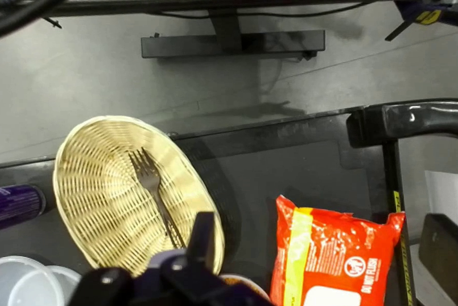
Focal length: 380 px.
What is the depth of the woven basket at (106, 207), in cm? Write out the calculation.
Physical size ≈ 17.6 cm
Opposite edges: (55, 197), (208, 193)
Size in pixels = sqrt((208 - 55)^2 + (197 - 193)^2) = 153 px
Depth = focal length * physical size / size in pixels = 380 * 17.6 / 153 = 43.7 cm
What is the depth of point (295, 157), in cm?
47.9
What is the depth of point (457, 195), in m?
0.526
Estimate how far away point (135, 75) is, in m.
1.333
